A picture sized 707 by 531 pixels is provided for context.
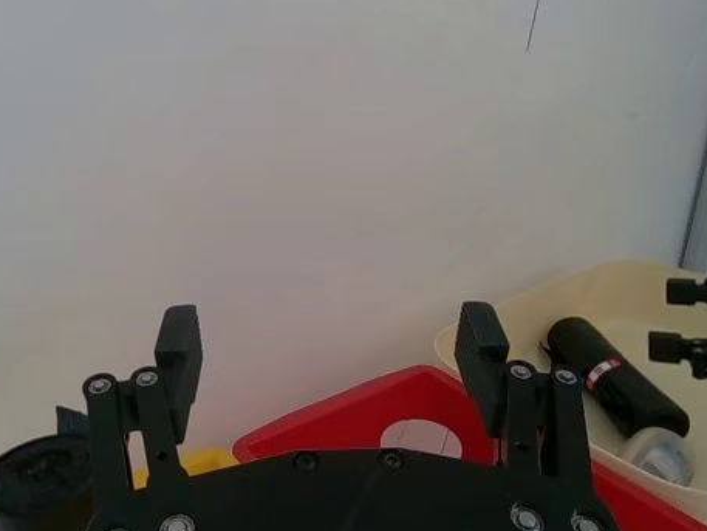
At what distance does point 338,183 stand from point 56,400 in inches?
10.07

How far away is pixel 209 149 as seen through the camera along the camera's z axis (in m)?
0.399

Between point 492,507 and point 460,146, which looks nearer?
point 492,507

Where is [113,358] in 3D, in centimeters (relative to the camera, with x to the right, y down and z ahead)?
(-15.6, 6.0, 38.8)

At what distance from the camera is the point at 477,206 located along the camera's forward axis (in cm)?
61.2

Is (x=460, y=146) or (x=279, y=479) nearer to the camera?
(x=279, y=479)

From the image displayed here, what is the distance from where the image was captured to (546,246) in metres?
0.714

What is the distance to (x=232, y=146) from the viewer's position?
410mm

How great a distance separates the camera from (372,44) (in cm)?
46.2

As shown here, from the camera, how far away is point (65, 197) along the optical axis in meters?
0.346

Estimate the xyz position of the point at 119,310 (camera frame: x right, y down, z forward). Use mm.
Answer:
(-151, 29, 386)

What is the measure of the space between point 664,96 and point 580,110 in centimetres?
18.4

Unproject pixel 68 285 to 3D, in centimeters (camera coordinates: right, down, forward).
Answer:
(-17.3, 1.2, 36.1)

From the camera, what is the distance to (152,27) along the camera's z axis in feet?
1.156

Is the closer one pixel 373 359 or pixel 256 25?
pixel 256 25

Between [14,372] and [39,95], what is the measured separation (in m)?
0.160

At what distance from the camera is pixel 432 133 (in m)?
0.539

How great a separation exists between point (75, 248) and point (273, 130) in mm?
156

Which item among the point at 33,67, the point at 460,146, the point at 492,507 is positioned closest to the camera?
the point at 492,507

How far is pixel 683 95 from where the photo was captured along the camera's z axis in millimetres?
805

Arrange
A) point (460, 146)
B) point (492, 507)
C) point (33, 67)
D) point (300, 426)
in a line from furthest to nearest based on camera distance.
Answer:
point (460, 146)
point (300, 426)
point (33, 67)
point (492, 507)

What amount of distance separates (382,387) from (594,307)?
39.5 centimetres

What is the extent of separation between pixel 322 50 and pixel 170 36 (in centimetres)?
11.6
